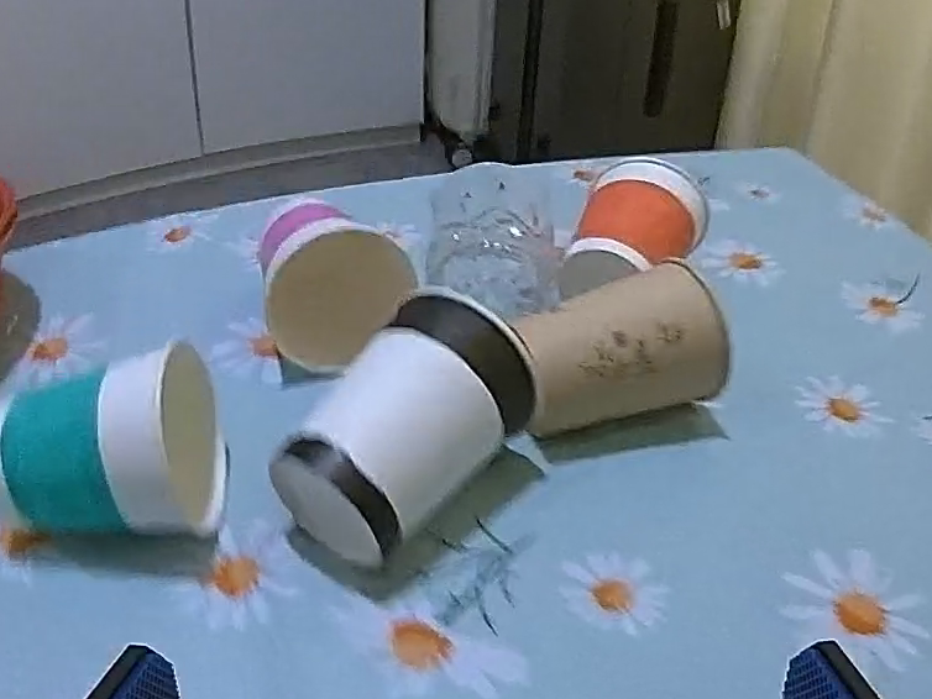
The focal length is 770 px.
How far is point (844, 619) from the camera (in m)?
0.276
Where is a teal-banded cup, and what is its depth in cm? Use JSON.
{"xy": [100, 448], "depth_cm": 24.8}
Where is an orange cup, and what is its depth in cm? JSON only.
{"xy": [638, 220], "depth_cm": 39.1}
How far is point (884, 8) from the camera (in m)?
0.934
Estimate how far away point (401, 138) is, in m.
1.674
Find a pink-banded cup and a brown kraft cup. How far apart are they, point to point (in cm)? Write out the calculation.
Pink-banded cup: at (323, 276), depth ≈ 34.4 cm
Brown kraft cup: at (626, 356), depth ≈ 31.8 cm
Difference in the image plane ≈ 14.1 cm
Depth difference = 34.4 - 31.8 = 2.6 cm
Distance = sqrt(difference in the image plane^2 + depth difference^2) = sqrt(14.1^2 + 2.6^2) = 14.3 cm
